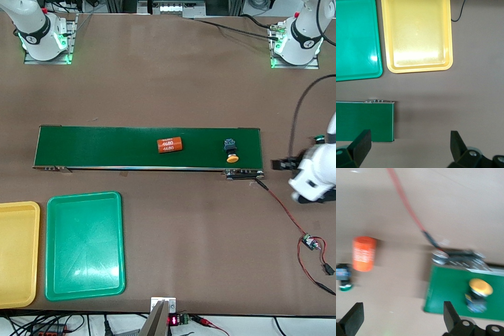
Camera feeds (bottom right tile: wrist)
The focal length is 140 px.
side-to-side offset of the orange cylinder at (364, 253) from fingertips
Left: 4.2 inches.
I'd like the distance from the camera to the orange cylinder at (364, 253).
12.7 inches.
Do the fingers need to come up or go down in the wrist cam's view to aim at the orange cylinder at (364, 253)?
Up.
